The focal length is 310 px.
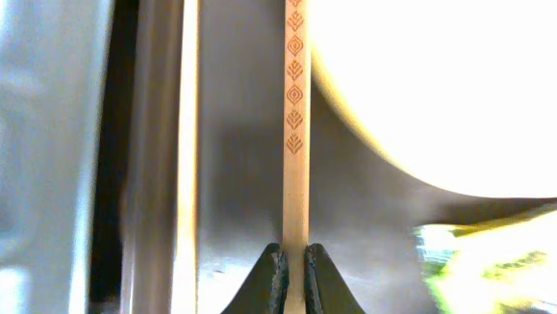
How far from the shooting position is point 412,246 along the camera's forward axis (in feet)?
0.445

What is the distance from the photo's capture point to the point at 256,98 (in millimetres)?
132

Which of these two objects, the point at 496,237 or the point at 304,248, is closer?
the point at 304,248

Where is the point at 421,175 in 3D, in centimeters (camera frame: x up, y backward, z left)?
(-0.8, -13.7, -6.4)

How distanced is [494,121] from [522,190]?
30 mm

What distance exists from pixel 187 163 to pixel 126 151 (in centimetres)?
2.3

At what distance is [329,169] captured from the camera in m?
0.134

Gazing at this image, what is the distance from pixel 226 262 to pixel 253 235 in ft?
0.052

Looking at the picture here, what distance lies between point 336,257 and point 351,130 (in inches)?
2.17

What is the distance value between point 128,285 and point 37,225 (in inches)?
1.87

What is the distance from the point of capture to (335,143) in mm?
134

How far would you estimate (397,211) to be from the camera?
0.136 meters

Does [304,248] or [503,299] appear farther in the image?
[503,299]

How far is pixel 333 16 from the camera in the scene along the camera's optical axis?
0.393 feet

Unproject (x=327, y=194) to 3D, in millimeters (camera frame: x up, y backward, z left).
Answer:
(-16, -134, -21)

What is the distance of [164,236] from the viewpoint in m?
0.120

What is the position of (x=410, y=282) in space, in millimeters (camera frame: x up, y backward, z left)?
(-55, -135, -58)

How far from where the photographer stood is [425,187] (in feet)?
0.447

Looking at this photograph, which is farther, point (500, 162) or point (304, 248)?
point (500, 162)

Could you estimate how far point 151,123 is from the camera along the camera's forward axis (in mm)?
122

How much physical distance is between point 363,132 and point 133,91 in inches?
3.72
